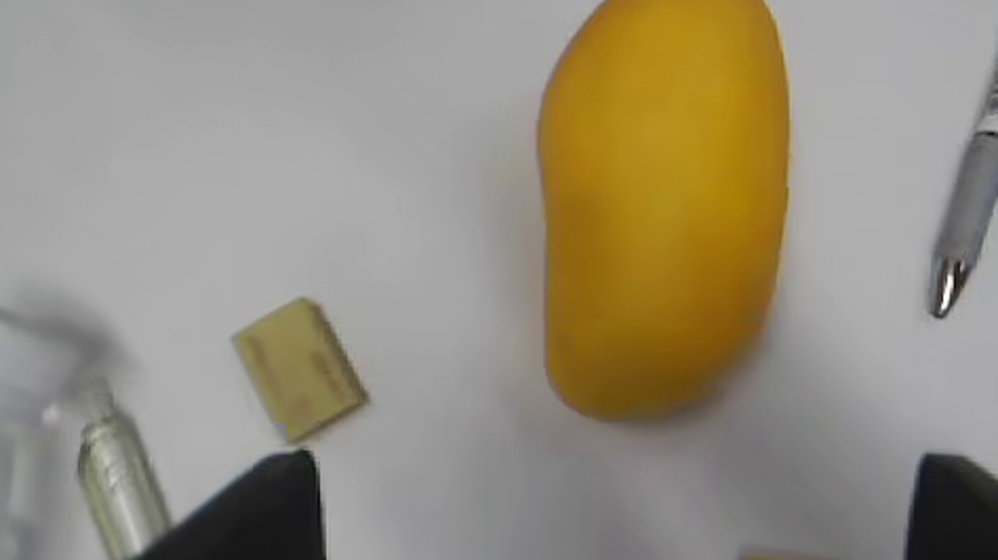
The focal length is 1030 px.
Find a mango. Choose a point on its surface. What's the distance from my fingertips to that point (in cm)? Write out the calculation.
Where the fingertips would meet: at (609, 522), depth ≈ 12.0 cm
Mango: at (662, 192), depth ≈ 23.6 cm
Forward = object depth - fingertip depth = 23.6 - 12.0 = 11.6 cm
Right of the fingertips ≈ 1.4 cm
Down from the fingertips ≈ -4.5 cm
Straight-line distance = sqrt(forward^2 + right^2 + down^2) = sqrt(11.6^2 + 1.4^2 + (-4.5)^2) = 12.5 cm
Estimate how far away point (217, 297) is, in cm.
28.4
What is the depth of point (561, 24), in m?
0.304
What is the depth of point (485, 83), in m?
0.299
